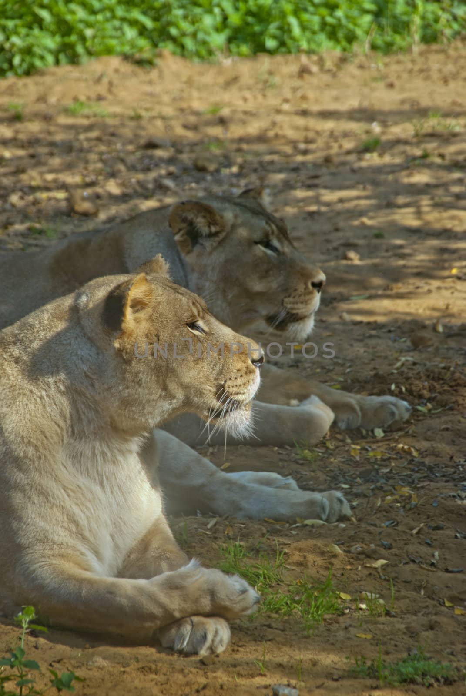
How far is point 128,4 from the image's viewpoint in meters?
25.9

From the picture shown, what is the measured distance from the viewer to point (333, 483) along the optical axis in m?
9.30

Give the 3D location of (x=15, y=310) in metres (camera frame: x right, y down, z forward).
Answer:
(-1.30, -0.22, 10.24)

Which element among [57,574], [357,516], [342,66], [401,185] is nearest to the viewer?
[57,574]

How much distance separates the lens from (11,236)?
1627 centimetres

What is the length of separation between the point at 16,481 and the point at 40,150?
1437 centimetres

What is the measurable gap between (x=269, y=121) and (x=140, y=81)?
3448mm

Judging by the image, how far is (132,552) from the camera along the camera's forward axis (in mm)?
7148

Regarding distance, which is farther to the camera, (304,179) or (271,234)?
(304,179)

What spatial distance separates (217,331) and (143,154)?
13.2 metres

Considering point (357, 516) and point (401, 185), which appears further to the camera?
point (401, 185)

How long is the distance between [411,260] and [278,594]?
8.40 m

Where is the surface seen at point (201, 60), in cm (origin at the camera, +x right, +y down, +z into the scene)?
(-47, -434, 2595)

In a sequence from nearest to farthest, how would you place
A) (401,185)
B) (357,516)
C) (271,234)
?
(357,516) → (271,234) → (401,185)

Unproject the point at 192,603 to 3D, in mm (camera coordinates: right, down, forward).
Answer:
(-148, 926, 6215)

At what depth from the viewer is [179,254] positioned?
10.5 m

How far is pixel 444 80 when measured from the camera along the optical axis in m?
23.7

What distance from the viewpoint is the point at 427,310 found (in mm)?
13445

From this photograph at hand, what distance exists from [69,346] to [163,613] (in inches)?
51.2

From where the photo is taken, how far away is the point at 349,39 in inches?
1046

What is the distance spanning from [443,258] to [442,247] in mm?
365

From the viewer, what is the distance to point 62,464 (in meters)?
6.72

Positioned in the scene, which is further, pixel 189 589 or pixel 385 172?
pixel 385 172
